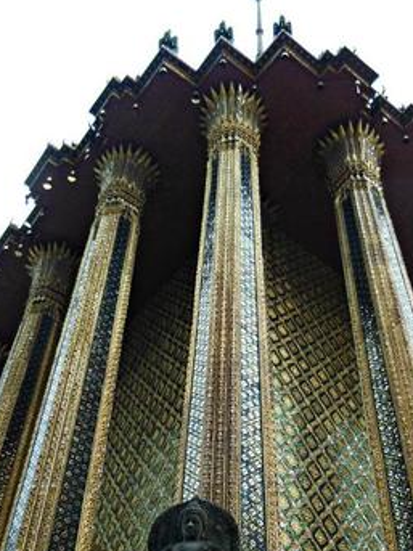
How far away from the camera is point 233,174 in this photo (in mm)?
7409

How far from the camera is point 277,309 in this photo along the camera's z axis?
8706 mm

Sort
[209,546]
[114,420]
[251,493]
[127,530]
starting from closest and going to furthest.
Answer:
[209,546] → [251,493] → [127,530] → [114,420]

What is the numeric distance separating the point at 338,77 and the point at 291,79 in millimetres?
507

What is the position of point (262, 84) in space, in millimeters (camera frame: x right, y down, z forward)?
(607, -2061, 8474)

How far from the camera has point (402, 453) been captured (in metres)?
5.56

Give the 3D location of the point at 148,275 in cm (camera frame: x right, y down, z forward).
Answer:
(-79, 0, 1033)

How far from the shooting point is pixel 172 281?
33.8ft

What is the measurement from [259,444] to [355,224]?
3.40 metres

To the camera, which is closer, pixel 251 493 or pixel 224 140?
pixel 251 493

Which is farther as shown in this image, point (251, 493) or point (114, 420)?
point (114, 420)

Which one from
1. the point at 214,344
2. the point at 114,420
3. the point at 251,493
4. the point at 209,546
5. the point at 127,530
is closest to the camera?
the point at 209,546

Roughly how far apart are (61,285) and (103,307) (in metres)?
2.43

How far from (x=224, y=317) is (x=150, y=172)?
360 cm

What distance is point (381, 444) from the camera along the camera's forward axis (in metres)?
5.78

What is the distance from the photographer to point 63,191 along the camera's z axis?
30.7 ft

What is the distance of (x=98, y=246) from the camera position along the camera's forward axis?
7.76 m

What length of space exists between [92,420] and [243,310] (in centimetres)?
160

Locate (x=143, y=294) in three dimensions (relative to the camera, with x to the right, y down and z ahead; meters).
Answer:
(-0.87, 0.27, 10.50)

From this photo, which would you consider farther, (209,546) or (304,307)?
(304,307)

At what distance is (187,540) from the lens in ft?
10.5

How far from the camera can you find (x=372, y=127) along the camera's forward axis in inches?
345

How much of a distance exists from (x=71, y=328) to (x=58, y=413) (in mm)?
1049
